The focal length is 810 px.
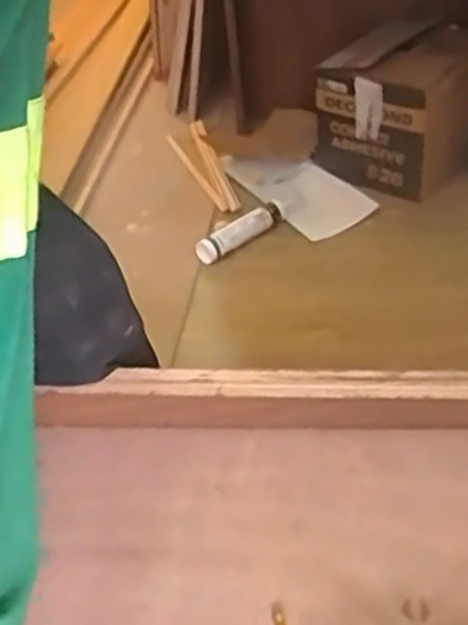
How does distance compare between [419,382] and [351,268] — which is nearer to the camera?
[419,382]

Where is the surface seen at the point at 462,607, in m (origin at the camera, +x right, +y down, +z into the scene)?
(0.160, 0.205, 0.582)

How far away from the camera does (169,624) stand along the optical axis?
594 mm

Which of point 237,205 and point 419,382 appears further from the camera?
point 237,205

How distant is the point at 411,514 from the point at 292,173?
1261mm

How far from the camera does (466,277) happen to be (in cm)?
154.5

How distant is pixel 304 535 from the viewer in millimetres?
646

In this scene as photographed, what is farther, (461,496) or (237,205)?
(237,205)

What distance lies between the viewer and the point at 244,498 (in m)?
0.676

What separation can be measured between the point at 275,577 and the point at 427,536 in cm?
12.3

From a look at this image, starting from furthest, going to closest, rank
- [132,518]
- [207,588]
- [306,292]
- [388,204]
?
[388,204] > [306,292] > [132,518] > [207,588]

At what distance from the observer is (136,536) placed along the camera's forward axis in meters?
0.663

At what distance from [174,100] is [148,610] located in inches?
68.34

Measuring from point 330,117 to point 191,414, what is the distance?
113.9 centimetres

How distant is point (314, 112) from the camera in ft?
5.933

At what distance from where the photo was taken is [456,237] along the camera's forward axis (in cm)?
164.9

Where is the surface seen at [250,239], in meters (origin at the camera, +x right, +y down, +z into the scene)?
(0.033, -0.149, 1.639)

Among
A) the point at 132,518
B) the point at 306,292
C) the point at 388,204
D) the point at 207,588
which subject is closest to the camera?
the point at 207,588

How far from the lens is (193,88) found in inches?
81.38

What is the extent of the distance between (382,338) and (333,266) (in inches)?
8.73

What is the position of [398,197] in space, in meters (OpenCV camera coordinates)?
(0.341, -0.239, 1.676)

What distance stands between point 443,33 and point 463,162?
29.2cm

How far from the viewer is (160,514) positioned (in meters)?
0.675
